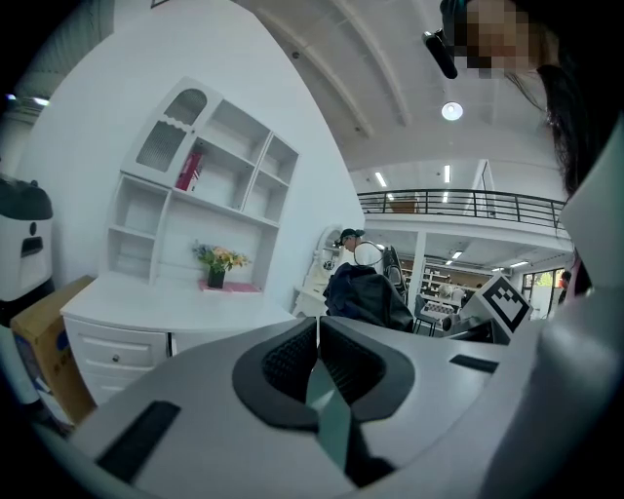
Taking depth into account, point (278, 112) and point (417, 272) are 4.2 metres apart.
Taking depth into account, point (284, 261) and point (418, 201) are 4.4 metres apart.
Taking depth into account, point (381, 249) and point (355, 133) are 5.6 metres apart.
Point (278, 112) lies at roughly 1.1 metres from the camera.
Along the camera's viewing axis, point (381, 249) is 1.3 metres out.
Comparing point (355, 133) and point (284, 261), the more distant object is point (355, 133).
